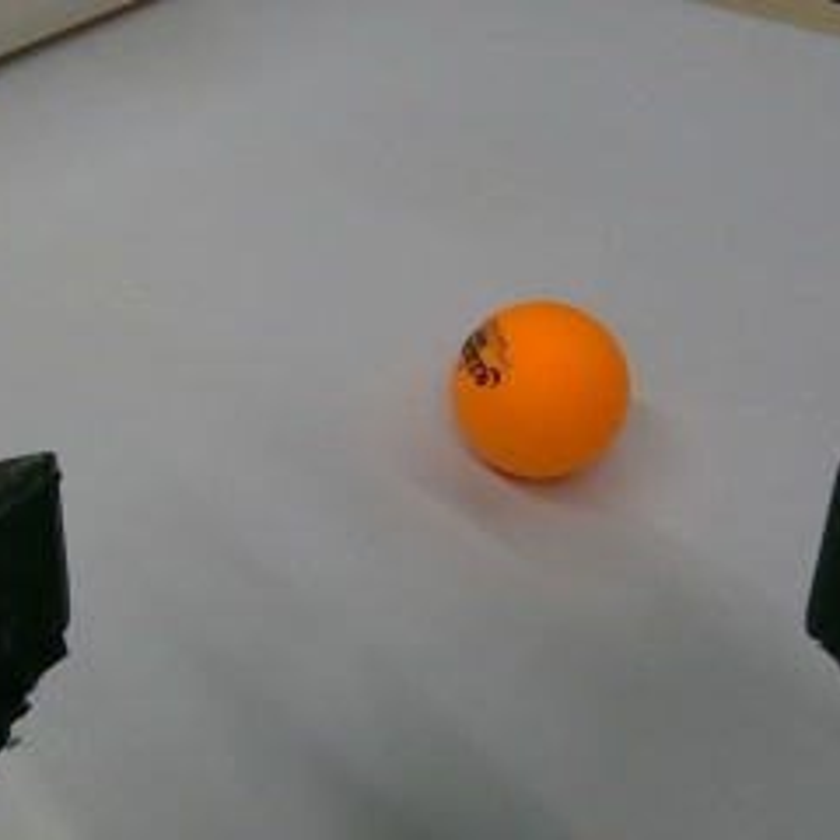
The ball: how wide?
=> Maybe 1.5 inches.
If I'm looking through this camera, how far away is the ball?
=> Estimated at 6.2 inches.
